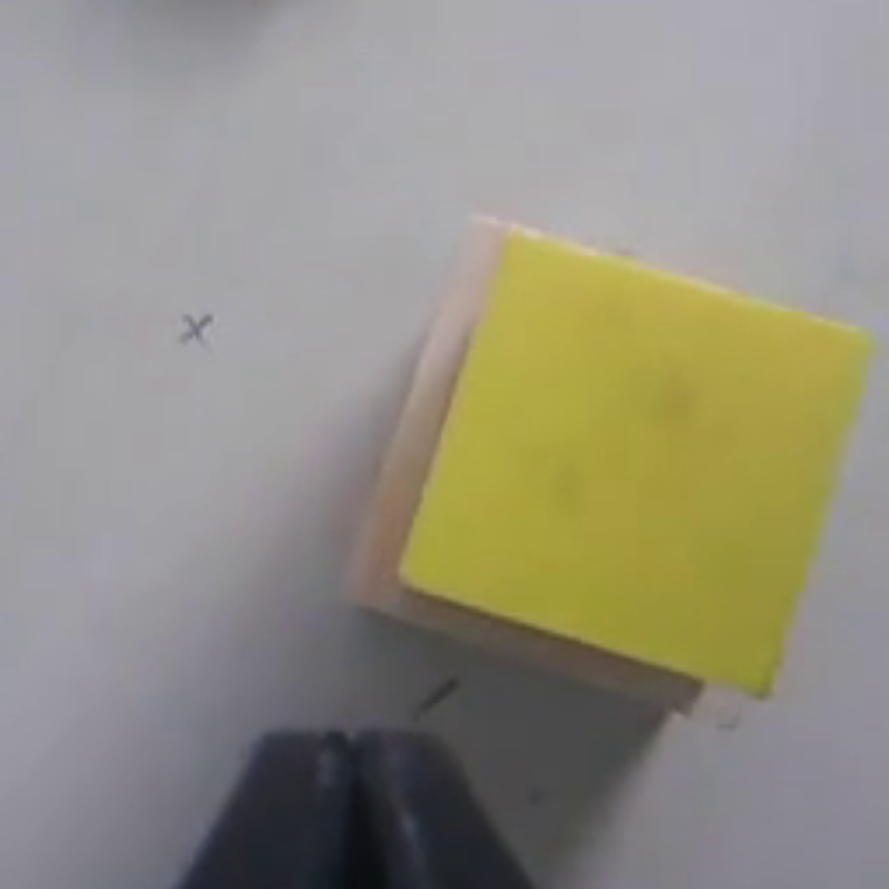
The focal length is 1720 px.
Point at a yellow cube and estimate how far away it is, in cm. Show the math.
Pixel: (624, 498)
Opposite edges: (453, 403), (820, 518)
Size in the image = √((820 - 453)² + (518 - 403)²) = 385 px
True size ≈ 5.9 cm
Distance = focal length · true size / size in the image = 1720 · 5.9 / 385 = 26.4 cm
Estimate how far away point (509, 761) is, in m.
0.40
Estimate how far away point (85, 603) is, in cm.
41.0
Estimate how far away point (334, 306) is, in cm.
41.6
